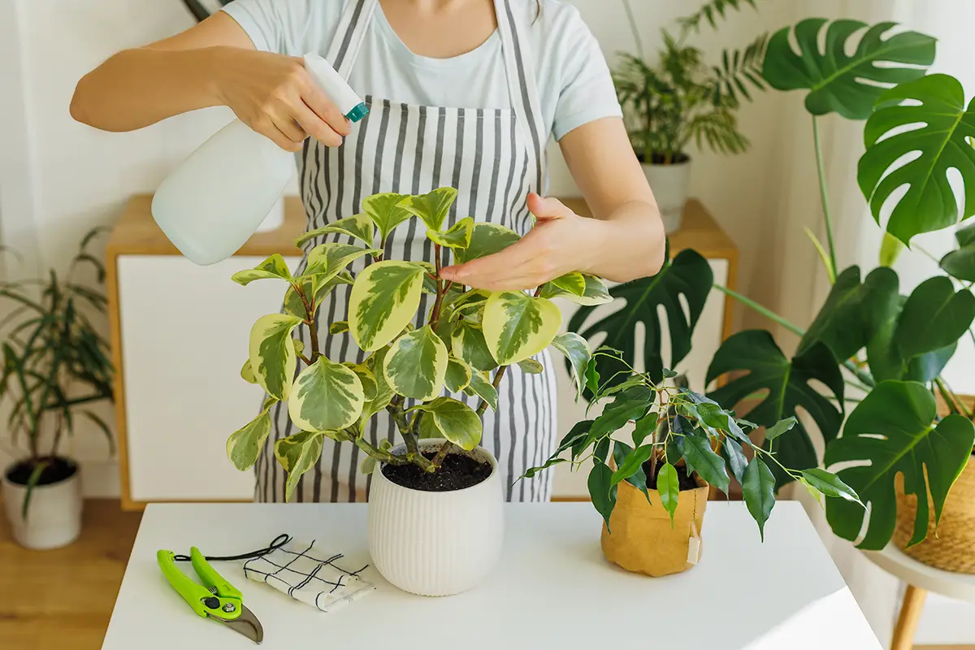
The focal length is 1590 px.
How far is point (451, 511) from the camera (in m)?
1.718
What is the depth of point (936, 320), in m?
2.272
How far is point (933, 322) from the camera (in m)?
2.274
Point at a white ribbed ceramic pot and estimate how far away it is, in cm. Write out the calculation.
Location: (435, 531)
Edge pixels: (369, 545), (503, 517)
Span in the image = √((503 − 369)² + (545 − 517)²) = 137 px
Real span ≈ 15.0 cm
Distance = focal length × real span ÷ span in the image = 1590 × 15.0 ÷ 137 = 174.1 cm
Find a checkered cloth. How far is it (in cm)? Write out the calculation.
Location: (309, 576)
Edge pixels: (248, 561), (371, 591)
Span in the image = √((371 − 248)² + (591 − 561)²) = 127 px
Real span ≈ 14.4 cm
Distance = focal length × real span ÷ span in the image = 1590 × 14.4 ÷ 127 = 180.3 cm
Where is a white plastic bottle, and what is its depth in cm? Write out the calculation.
Location: (236, 180)
Edge pixels: (171, 240), (343, 79)
Span in the image = √((343 − 171)² + (240 − 79)²) = 236 px
Real span ≈ 25.6 cm
Distance = focal length × real span ÷ span in the image = 1590 × 25.6 ÷ 236 = 172.5 cm
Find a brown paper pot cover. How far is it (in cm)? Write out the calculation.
Location: (652, 530)
Edge pixels: (604, 553), (706, 504)
Span in the image = √((706 − 604)² + (553 − 504)²) = 113 px
Real span ≈ 12.9 cm
Distance = focal length × real span ÷ span in the image = 1590 × 12.9 ÷ 113 = 181.5 cm
